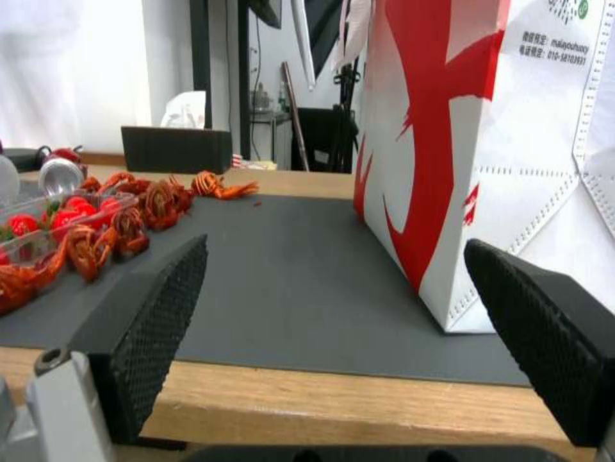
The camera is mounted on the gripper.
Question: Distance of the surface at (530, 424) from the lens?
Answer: About 17.1 cm

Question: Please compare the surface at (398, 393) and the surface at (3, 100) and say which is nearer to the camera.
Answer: The surface at (398, 393)

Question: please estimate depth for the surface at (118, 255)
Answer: About 33.6 cm

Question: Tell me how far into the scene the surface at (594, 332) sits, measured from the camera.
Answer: About 7.5 cm

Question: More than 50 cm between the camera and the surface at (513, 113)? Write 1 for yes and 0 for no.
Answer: 0

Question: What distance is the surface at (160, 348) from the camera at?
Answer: About 9.0 cm

